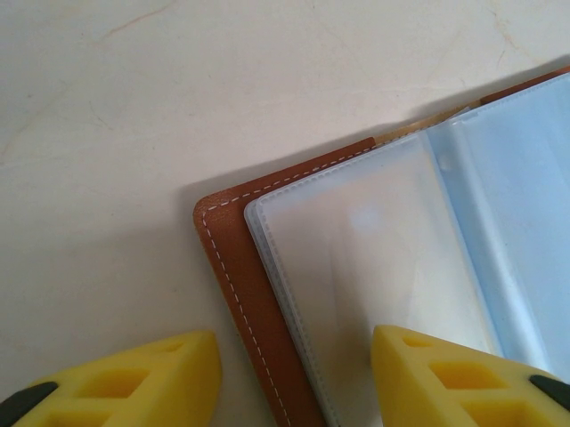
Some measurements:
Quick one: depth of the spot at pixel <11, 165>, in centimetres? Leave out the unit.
8.0
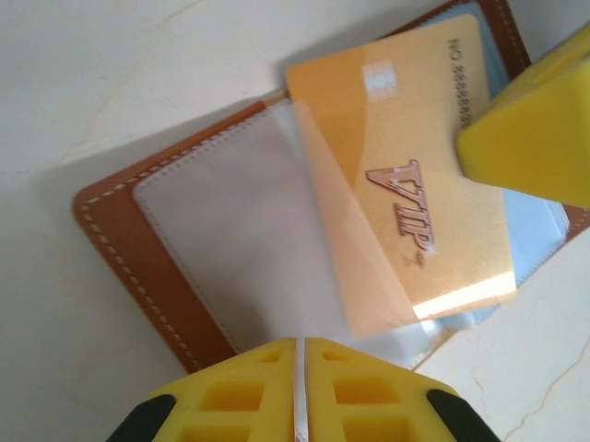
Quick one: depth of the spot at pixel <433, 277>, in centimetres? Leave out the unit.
11.3
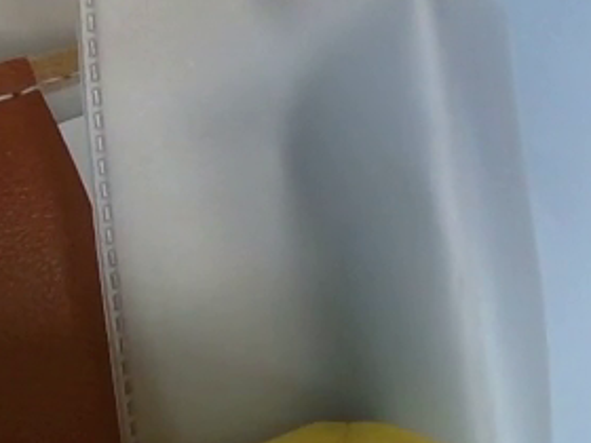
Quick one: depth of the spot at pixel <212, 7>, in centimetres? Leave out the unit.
8.3
